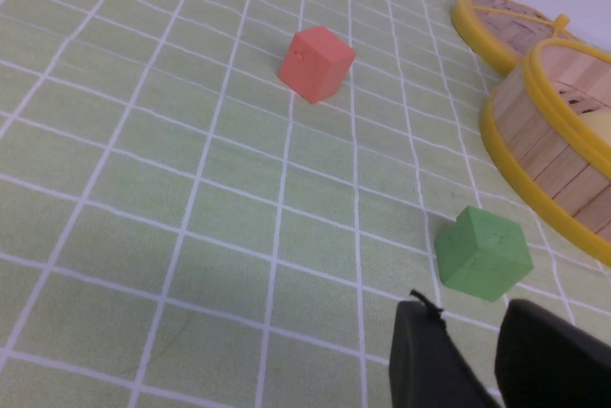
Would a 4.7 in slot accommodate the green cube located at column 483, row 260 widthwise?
Yes.

